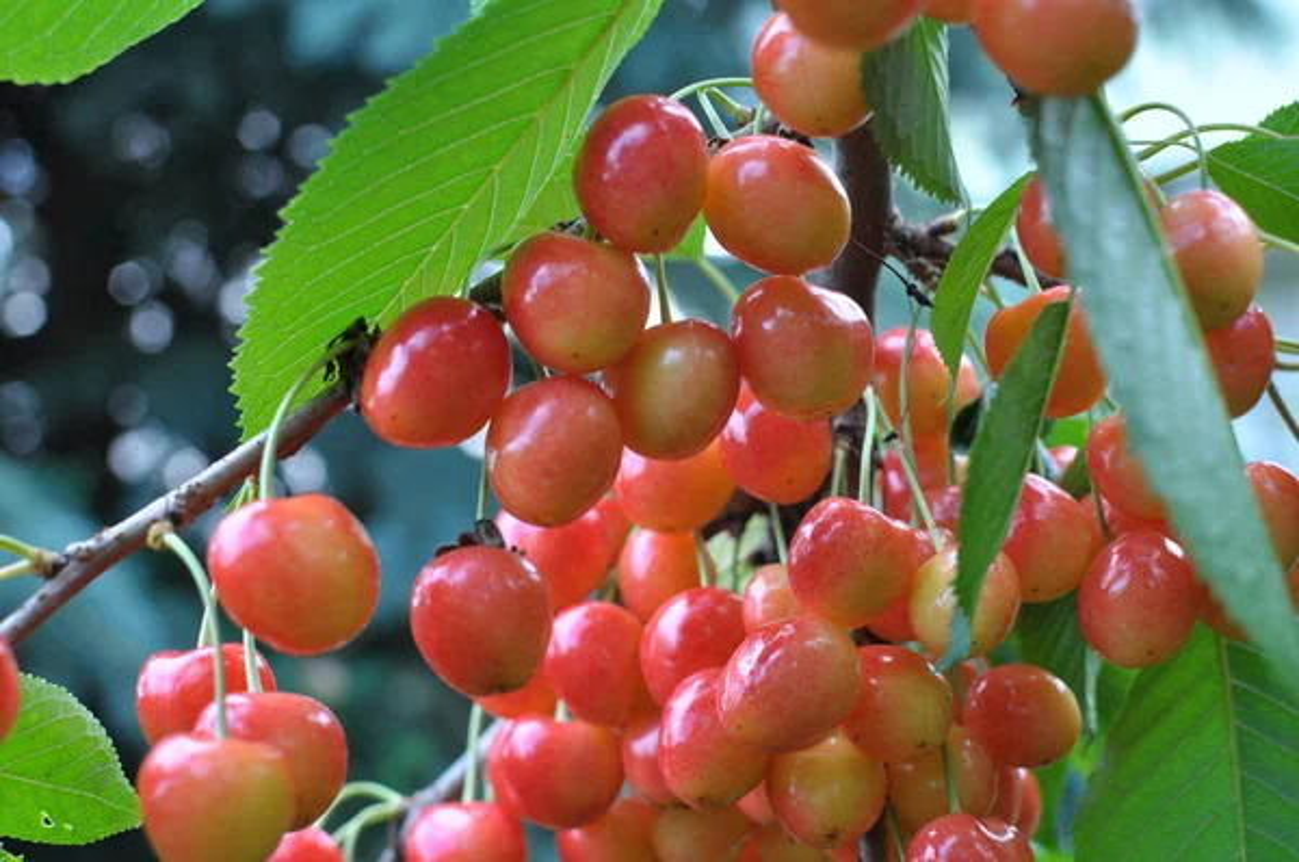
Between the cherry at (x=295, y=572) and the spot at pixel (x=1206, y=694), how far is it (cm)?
16.3cm.
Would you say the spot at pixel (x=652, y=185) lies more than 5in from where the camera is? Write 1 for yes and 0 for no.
1
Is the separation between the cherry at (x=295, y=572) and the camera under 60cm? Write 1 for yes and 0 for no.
1
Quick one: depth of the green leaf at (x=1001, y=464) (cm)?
27.5cm.
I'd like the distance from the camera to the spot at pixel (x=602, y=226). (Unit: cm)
30.4cm.
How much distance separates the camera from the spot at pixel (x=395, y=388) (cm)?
29.6cm.
